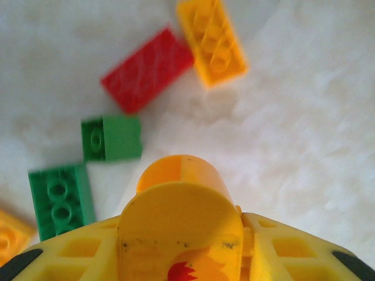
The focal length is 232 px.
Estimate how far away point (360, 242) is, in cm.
19.7
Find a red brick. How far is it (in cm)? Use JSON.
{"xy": [148, 70], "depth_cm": 16.1}
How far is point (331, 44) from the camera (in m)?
0.194
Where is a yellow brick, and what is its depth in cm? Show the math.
Pixel: (212, 41)
Edge pixels: (190, 46), (232, 28)
Size in the image = sqrt((232 - 190)^2 + (46 - 28)^2) = 46 px
Real size: about 3.3 cm
Distance from the camera = focal length * real size / size in the image = 232 * 3.3 / 46 = 16.6 cm
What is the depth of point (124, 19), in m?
0.178
